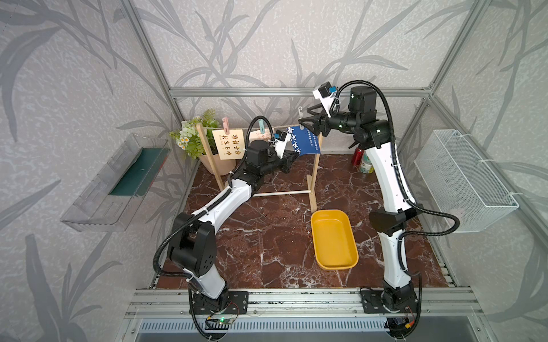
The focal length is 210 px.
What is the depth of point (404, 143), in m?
1.183
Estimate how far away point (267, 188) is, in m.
1.077
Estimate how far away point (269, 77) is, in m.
0.931
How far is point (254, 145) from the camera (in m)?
0.651
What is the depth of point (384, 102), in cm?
55.8
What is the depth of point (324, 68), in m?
0.908
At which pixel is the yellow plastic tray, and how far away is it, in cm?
(333, 225), 94.5 cm
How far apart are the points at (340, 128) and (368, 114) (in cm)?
9.1
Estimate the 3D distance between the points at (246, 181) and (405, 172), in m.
0.985
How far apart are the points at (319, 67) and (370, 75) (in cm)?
23.2
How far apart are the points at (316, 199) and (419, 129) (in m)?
0.650
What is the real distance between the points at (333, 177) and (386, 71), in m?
0.547
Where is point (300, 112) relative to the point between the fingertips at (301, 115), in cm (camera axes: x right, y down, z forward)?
-0.6, -0.9, -0.3
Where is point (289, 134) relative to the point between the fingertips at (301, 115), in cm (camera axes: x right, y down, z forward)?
-4.0, 5.9, 2.6
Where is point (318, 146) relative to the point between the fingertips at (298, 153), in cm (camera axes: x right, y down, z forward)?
7.1, -2.2, -3.6
